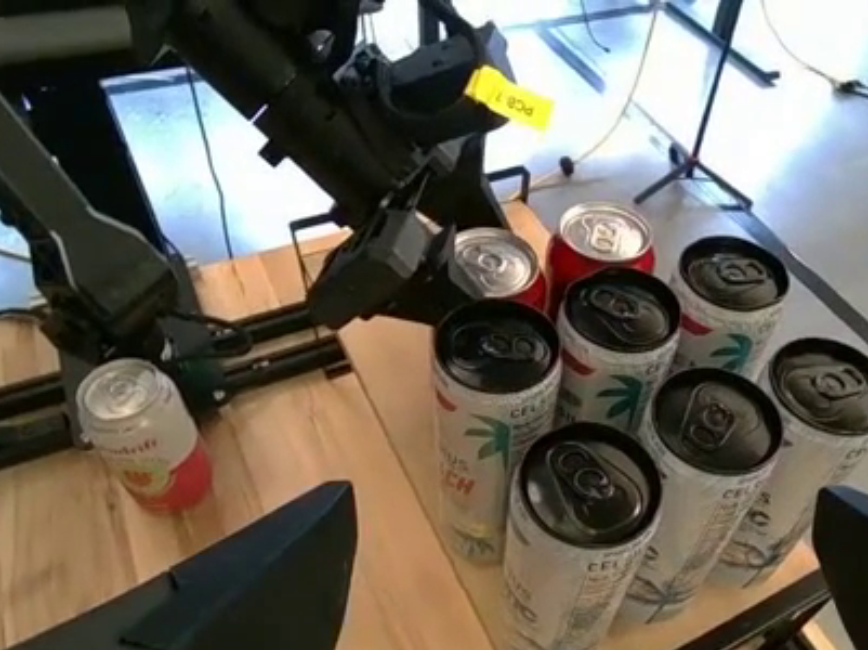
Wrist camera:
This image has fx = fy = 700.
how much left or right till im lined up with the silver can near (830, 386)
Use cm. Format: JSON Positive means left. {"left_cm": -11.5}
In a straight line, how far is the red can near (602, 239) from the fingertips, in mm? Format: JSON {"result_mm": 319}
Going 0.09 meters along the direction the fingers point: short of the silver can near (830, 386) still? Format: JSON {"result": true}
